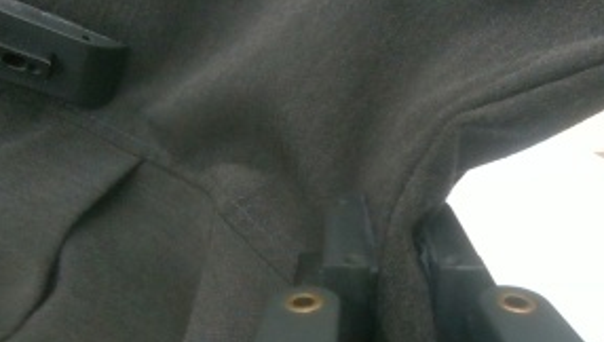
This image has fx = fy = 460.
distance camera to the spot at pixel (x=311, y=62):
12 cm
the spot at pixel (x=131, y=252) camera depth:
17 cm
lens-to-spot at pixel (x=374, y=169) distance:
10 cm
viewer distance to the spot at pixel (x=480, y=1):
9 cm
